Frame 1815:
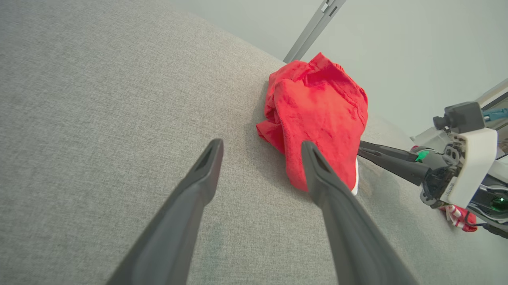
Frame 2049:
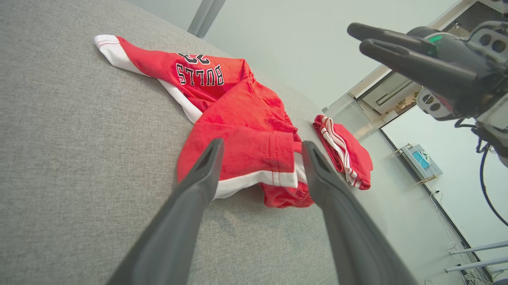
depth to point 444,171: 210.4 cm
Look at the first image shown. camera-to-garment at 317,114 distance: 19.1 cm
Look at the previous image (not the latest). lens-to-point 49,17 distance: 18.3 cm
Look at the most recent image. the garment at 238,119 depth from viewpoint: 20.2 cm
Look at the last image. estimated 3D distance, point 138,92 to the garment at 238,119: 10.6 cm
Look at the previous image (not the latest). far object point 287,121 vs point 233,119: Point 233,119
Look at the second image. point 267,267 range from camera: 19.6 cm
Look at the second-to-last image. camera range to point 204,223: 15.2 cm
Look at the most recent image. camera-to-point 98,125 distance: 15.4 cm
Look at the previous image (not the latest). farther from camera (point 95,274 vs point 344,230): Point 95,274
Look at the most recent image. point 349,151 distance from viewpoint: 44.3 cm
